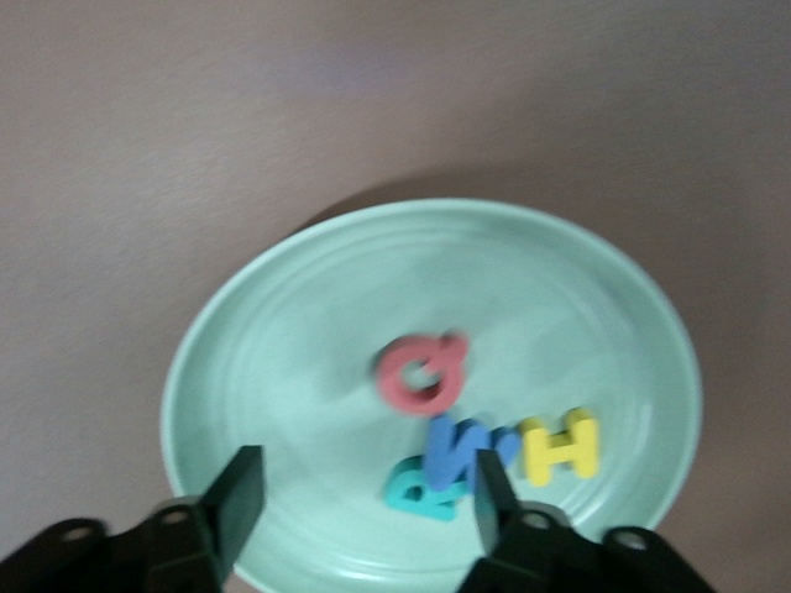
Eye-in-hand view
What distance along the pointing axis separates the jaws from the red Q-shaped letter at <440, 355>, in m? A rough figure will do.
0.02 metres
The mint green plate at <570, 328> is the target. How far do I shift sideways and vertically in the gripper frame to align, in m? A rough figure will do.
0.08 metres right and 0.05 metres up
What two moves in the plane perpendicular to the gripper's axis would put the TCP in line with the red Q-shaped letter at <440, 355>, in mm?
26 millimetres right and 40 millimetres up
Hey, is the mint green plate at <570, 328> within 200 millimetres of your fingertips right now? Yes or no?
Yes
